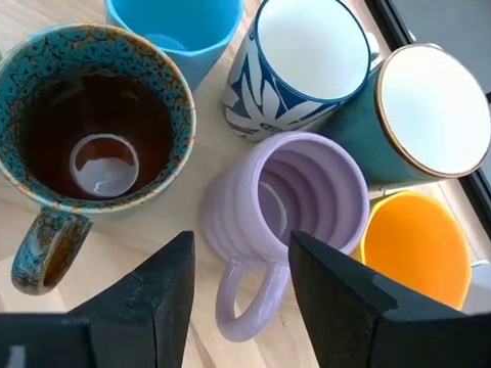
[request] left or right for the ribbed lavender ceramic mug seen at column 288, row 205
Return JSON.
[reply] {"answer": "right"}
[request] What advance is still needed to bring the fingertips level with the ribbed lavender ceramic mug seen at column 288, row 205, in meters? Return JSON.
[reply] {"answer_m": 0.169}
